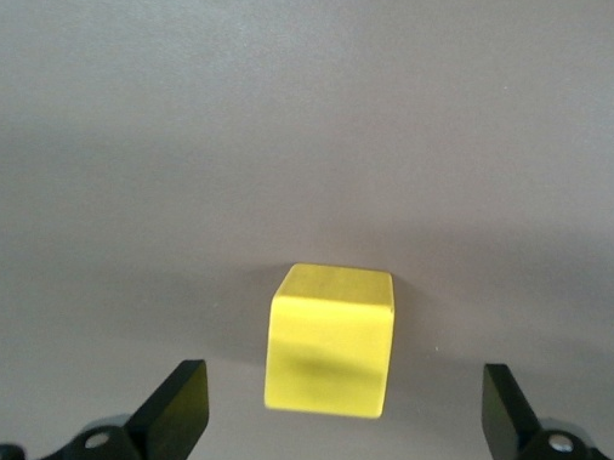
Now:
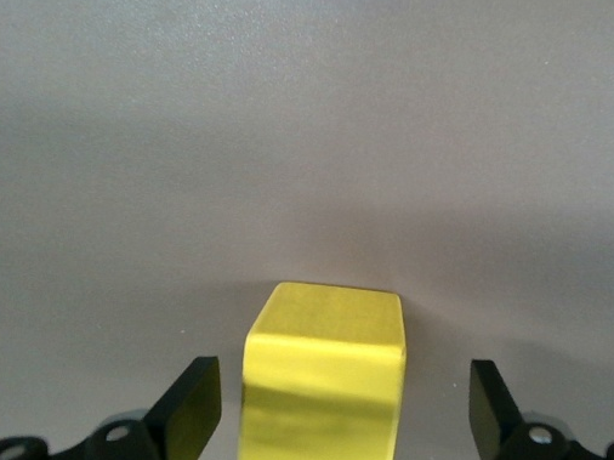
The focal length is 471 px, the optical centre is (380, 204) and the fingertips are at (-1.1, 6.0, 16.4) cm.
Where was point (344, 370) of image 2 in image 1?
[346, 323]
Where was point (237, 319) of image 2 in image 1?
[260, 294]
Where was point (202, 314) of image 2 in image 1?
[232, 290]
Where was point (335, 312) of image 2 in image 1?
[339, 283]
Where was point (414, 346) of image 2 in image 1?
[404, 316]
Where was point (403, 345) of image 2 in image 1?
[392, 306]
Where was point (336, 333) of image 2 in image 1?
[340, 296]
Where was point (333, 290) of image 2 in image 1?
[337, 269]
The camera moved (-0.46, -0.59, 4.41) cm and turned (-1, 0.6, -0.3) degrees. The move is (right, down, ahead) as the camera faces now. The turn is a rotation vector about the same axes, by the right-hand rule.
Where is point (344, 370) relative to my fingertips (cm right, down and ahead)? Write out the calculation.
In image 1: (346, 323)
Lens distortion: small
Without the rotation = (346, 323) rotated by (1, -0.6, 0.3) degrees = (341, 314)
Disparity in y = 314 − 370 = -56 px
Pixels from centre = 314 − 204 = 110 px
Depth = (focal length × move down − pixels from centre × move ahead) ÷ disparity = (471 × (-0.59) − 110 × 4.41) ÷ (-56) = (-277.89 − 485.1) ÷ (-56) = -762.99 ÷ (-56) = 13.6 cm
Right of the camera = (x − centre x) × depth ÷ focal length = (344 − 380) × 13.6 ÷ 471 = -1.0 cm
Down from the camera = (y − centre y) × depth ÷ focal length = (370 − 204) × 13.6 ÷ 471 = 4.8 cm
From the fingertips = (right, down, depth) − fingertips = (-1.0, 4.8, 13.6) − (-1.1, 6.0, 16.4) = (0.1, -1.2, -2.8) cm
If I closed now, would that point be between the fingertips? maybe
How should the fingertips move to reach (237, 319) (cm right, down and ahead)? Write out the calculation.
In image 1: (260, 294)
Lens distortion: small
Without the rotation = (260, 294) rotated by (1, -0.6, 0.3) degrees = (255, 285)
Disparity in y = 285 − 319 = -34 px
Pixels from centre = 285 − 204 = 81 px
Depth = (focal length × move down − pixels from centre × move ahead) ÷ disparity = (471 × (-0.59) − 81 × 4.41) ÷ (-34) = (-277.89 − 357.21) ÷ (-34) = -635.1 ÷ (-34) = 18.7 cm
Right of the camera = (x − centre x) × depth ÷ focal length = (237 − 380) × 18.7 ÷ 471 = -5.7 cm
Down from the camera = (y − centre y) × depth ÷ focal length = (319 − 204) × 18.7 ÷ 471 = 4.6 cm
From the fingertips = (right, down, depth) − fingertips = (-5.7, 4.6, 18.7) − (-1.1, 6.0, 16.4) = (-4.6, -1.4, 2.3) cm
If I closed now, would that point be between the fingertips? no
